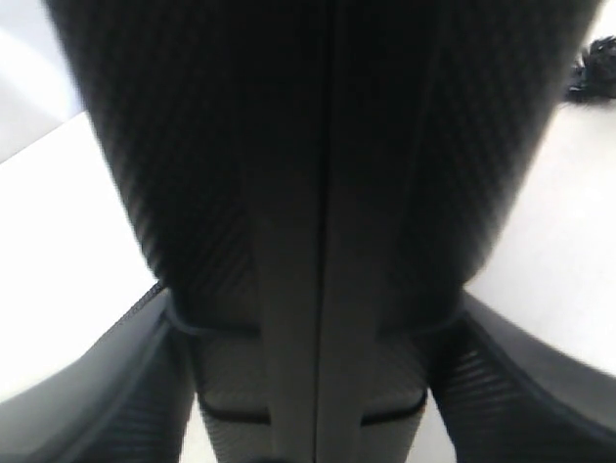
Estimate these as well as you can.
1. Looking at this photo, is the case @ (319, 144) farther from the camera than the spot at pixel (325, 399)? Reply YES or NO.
NO
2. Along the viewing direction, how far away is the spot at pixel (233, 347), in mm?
about 88 millimetres
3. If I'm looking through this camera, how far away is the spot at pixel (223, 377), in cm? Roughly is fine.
about 9 centimetres
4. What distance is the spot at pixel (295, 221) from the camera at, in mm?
about 66 millimetres
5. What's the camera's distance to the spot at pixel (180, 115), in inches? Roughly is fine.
about 2 inches
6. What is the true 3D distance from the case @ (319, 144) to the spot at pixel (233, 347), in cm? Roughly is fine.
about 5 centimetres
